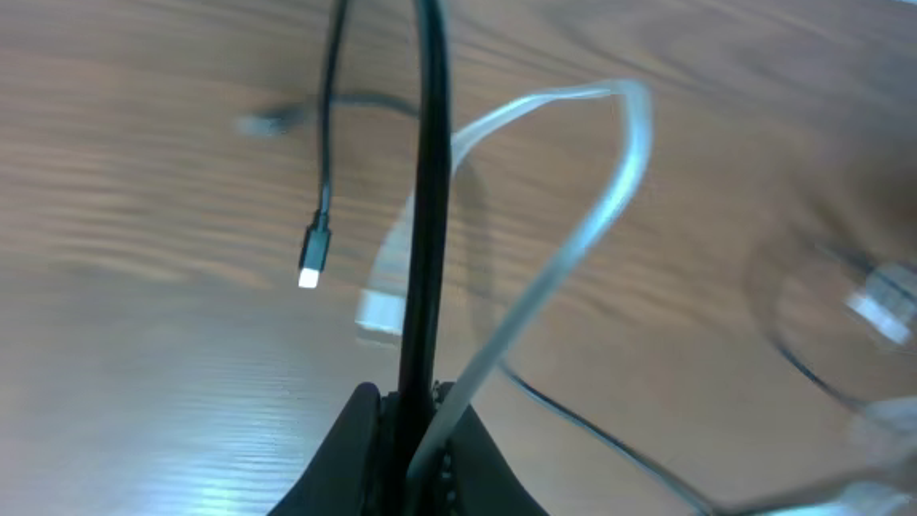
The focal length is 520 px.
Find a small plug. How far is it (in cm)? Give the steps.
Pixel: (318, 235)
Endpoints: (306, 286), (322, 214)
Apparent span = sqrt((322 - 306)^2 + (286 - 214)^2) = 74 px
True span: about 5.2 cm
Distance = focal length * true span / apparent span = 520 * 5.2 / 74 = 36.5 cm
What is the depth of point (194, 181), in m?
0.358
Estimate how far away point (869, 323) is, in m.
0.469
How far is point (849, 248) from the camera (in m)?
0.476
